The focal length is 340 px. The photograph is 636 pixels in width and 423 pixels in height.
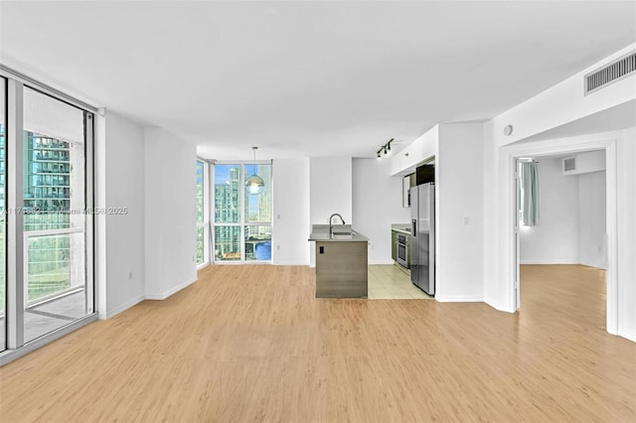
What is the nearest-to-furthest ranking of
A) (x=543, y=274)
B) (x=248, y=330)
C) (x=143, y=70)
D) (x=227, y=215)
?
(x=143, y=70), (x=248, y=330), (x=543, y=274), (x=227, y=215)

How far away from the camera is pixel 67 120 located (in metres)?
3.99

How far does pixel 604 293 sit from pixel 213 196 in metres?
8.10

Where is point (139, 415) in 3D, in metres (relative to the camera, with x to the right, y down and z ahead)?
(-1.18, 1.36, 2.28)

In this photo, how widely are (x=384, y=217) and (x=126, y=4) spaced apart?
7064 millimetres

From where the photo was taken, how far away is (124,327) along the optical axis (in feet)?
13.2

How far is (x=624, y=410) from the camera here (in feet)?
7.61

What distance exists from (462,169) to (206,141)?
14.5ft

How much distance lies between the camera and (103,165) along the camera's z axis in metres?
4.34

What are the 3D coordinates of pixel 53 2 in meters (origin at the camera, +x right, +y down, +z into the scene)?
(-1.57, -1.24, 2.04)

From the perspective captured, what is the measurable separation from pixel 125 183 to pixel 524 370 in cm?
514

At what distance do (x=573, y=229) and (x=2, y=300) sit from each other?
10.3m

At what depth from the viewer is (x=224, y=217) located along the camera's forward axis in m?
8.71

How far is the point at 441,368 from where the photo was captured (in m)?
2.93

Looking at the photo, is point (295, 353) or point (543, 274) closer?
point (295, 353)

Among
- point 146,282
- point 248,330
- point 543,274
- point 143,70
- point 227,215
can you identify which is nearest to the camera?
point 143,70

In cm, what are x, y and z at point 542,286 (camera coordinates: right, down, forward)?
(393, 132, 602)

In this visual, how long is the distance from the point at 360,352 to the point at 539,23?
9.77 feet

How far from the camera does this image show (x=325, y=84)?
340 centimetres

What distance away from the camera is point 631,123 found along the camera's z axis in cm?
339

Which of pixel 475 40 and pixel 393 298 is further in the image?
pixel 393 298

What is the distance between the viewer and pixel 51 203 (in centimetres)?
371

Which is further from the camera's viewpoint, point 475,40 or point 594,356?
point 594,356
